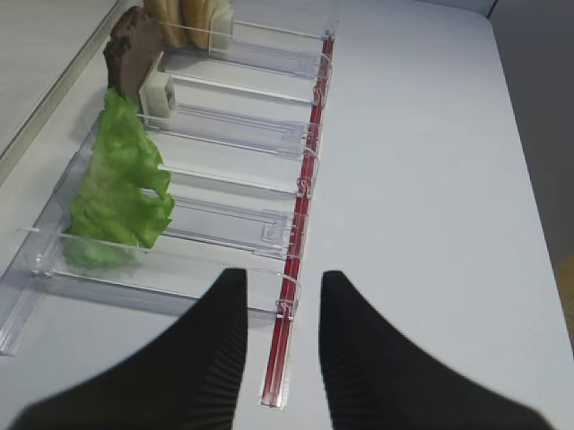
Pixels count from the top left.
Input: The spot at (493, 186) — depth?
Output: It's roughly 44.1 centimeters from the lens.
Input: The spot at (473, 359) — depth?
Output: It's roughly 33.1 centimeters from the lens.
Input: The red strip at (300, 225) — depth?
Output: It's roughly 37.7 centimeters from the lens.
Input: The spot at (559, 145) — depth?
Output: It's roughly 84.6 centimeters from the lens.
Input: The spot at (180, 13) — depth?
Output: It's roughly 46.9 centimeters from the lens.
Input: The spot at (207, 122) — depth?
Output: It's roughly 44.8 centimeters from the lens.
